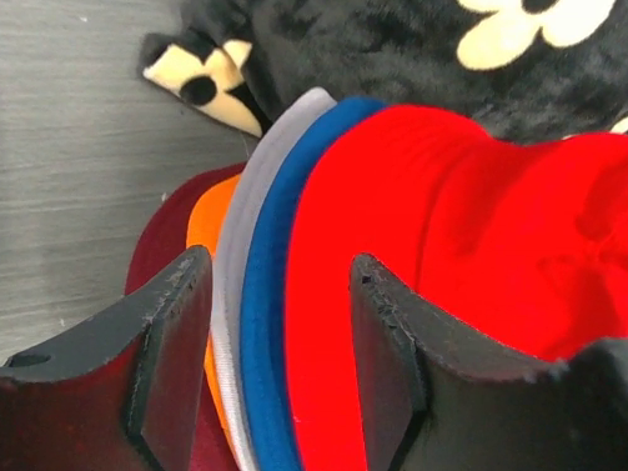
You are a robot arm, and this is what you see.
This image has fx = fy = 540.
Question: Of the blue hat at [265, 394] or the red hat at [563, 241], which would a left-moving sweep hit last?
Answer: the blue hat

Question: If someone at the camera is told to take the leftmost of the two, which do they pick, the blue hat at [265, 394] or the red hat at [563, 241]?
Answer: the blue hat

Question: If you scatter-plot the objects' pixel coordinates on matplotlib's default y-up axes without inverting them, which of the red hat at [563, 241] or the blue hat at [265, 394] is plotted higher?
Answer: the blue hat

